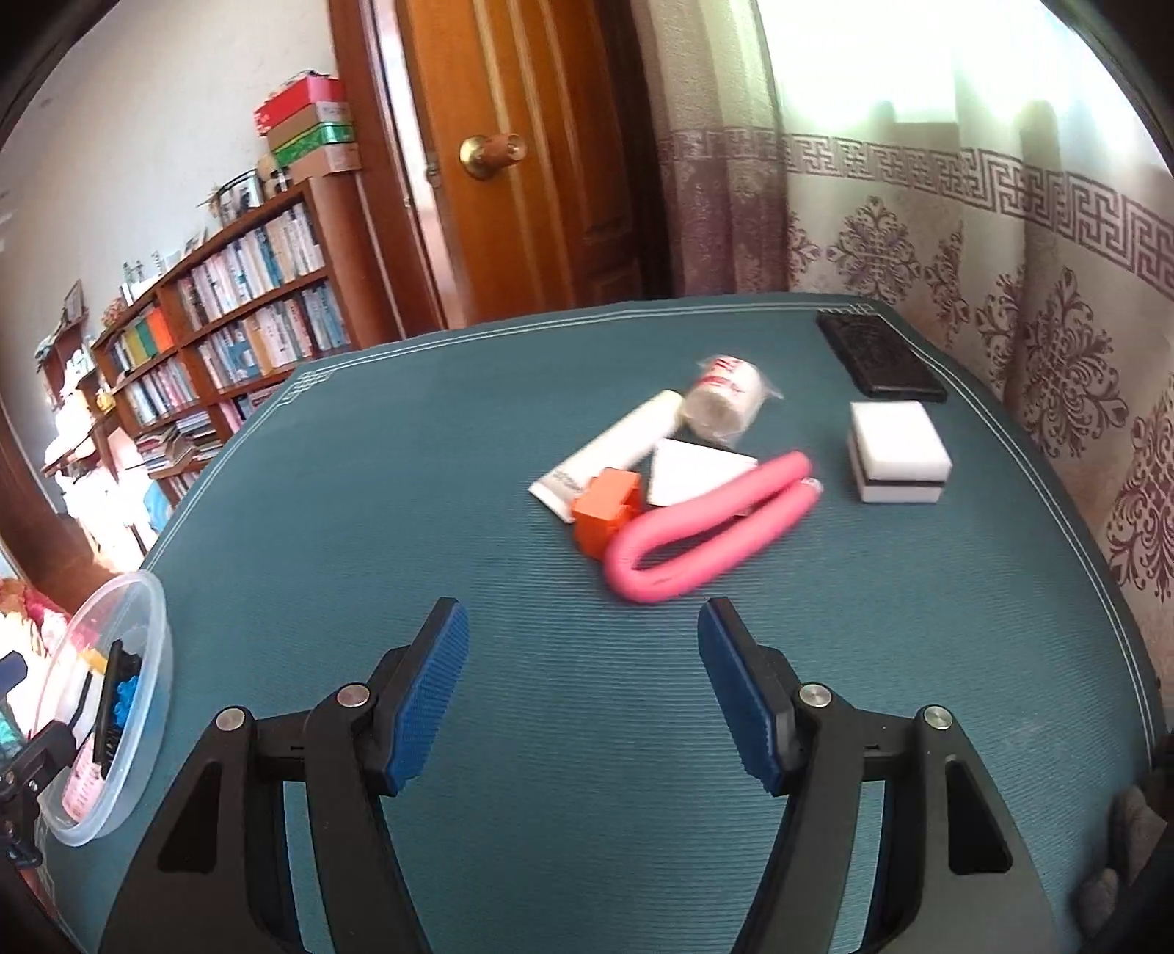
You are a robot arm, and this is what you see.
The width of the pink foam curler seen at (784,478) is 34 mm.
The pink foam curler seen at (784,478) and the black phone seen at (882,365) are 193 mm apart.
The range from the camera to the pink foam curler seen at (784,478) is 201 mm.
